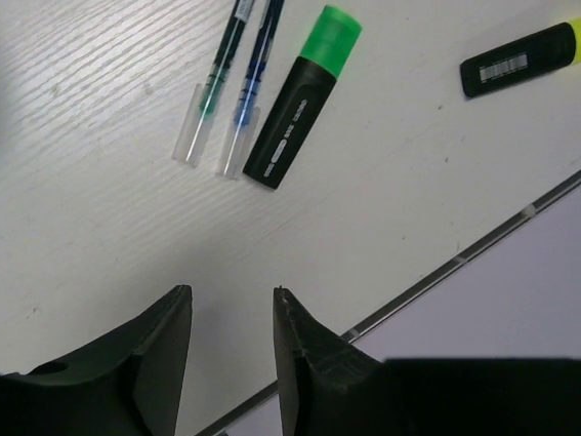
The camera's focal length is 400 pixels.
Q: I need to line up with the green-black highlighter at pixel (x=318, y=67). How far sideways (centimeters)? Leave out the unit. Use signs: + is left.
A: -4.5
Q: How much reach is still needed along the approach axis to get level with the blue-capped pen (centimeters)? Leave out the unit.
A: 12.2
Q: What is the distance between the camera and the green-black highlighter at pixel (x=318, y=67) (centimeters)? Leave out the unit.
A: 22.4
